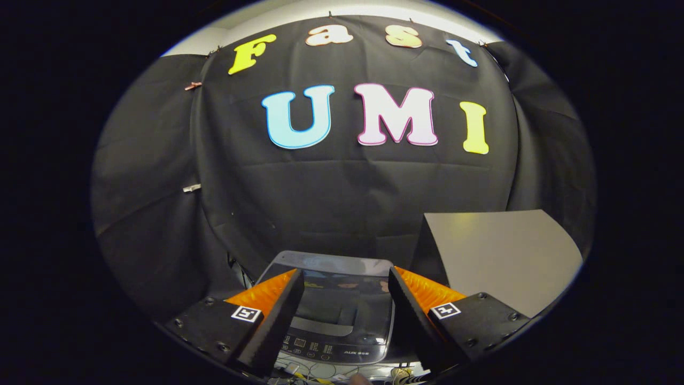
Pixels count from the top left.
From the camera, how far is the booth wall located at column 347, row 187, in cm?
73.0 centimetres
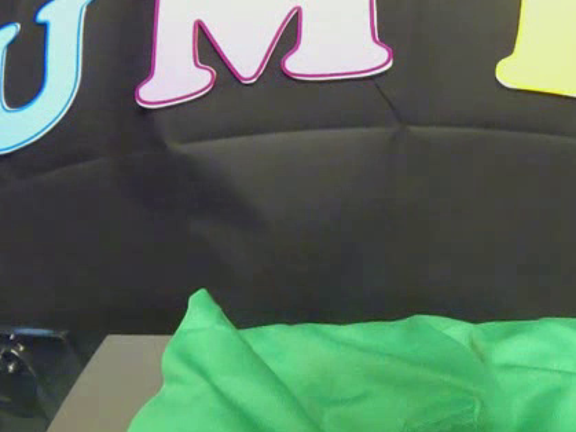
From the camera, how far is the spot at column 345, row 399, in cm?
16.9 centimetres
